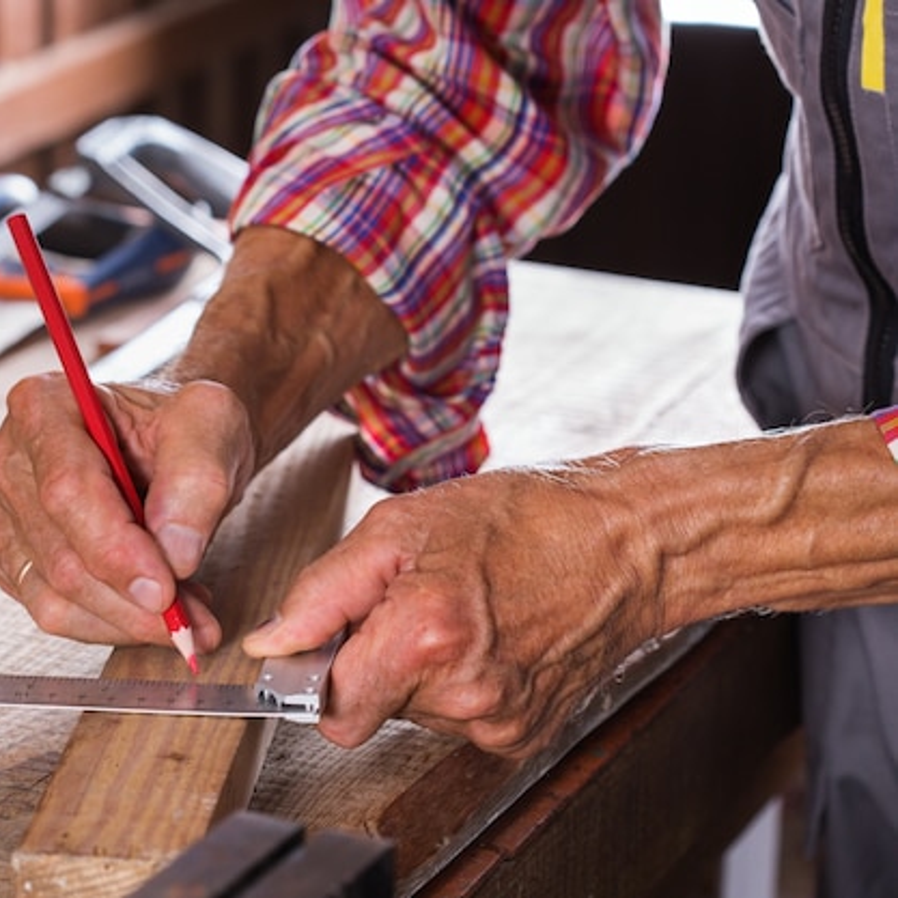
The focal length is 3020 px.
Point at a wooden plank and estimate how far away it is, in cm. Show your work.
Pixel: (181, 759)
Endpoints: (69, 892), (345, 440)
Size in the image = √((345 - 69)² + (892 - 440)²) = 530 px
Actual size ≈ 18.7 cm
Depth = focal length · actual size / size in the image = 3020 · 18.7 / 530 = 106.6 cm
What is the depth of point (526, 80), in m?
1.397
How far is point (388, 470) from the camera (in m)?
1.383
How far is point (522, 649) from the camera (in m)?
1.102
